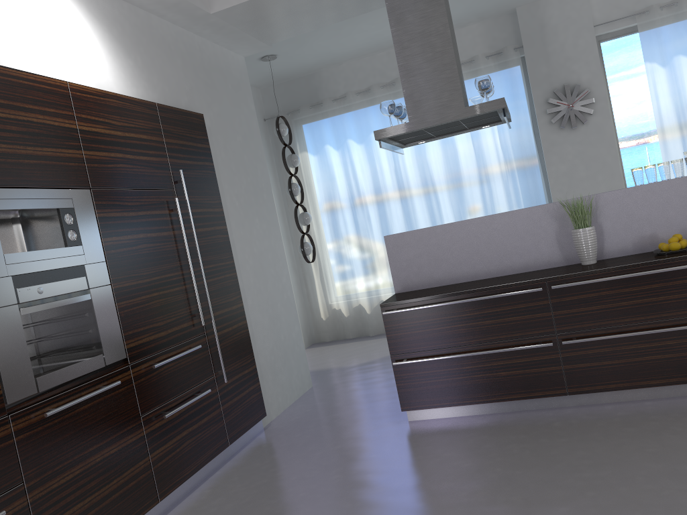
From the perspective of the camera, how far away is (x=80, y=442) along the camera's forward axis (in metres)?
2.90

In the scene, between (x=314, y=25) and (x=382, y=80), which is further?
(x=382, y=80)

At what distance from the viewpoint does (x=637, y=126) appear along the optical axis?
6.72m

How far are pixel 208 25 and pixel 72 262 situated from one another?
2.49 metres

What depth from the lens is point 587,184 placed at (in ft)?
22.0

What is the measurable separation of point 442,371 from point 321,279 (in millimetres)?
3996

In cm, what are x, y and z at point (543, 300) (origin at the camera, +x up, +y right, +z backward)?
(-27, 126, -375)

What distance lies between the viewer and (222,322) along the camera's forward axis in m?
4.30

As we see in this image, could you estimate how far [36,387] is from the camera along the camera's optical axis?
2721 millimetres

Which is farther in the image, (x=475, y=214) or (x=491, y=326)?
(x=475, y=214)

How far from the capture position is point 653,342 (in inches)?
141

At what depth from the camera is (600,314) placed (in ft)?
12.0

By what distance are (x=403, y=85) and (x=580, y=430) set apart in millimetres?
2649

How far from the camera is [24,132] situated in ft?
9.57

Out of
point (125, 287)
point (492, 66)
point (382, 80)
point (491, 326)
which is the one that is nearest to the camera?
point (125, 287)

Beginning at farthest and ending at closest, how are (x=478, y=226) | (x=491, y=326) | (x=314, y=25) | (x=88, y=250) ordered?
(x=314, y=25), (x=478, y=226), (x=491, y=326), (x=88, y=250)

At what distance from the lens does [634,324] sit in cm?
361

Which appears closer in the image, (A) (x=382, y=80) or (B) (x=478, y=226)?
(B) (x=478, y=226)

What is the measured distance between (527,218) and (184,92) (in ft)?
8.86

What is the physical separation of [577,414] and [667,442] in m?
0.66

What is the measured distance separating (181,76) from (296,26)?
3.91ft

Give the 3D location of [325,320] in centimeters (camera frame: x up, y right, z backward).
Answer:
(-84, -24, -788)

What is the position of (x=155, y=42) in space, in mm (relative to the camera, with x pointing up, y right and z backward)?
(1535, -1343, -4247)
